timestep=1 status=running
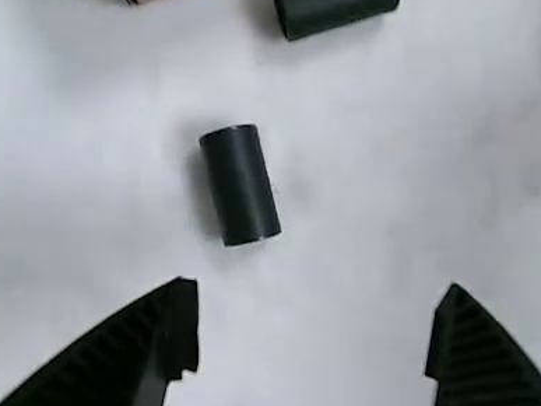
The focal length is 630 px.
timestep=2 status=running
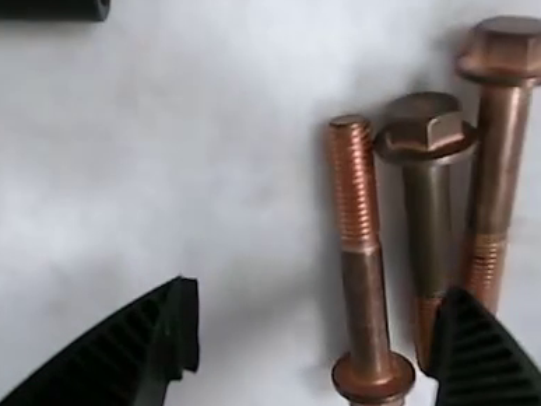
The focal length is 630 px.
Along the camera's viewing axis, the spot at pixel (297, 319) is 164 mm out.
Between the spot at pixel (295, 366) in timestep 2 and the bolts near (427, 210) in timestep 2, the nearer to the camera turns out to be the bolts near (427, 210) in timestep 2.
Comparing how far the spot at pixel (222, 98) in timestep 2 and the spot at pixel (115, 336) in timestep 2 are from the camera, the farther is the spot at pixel (222, 98) in timestep 2.
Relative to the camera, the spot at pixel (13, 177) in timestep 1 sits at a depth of 196 mm.
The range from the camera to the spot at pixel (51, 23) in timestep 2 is 132 mm.
